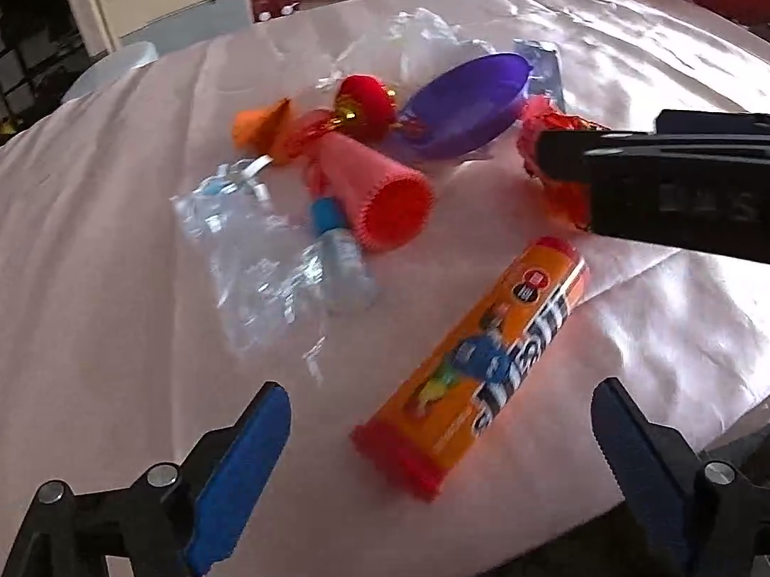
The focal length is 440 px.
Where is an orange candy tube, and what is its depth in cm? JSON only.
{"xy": [480, 359], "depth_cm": 12.2}
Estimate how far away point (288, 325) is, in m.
0.159
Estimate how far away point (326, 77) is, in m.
0.290
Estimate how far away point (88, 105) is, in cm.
32.0
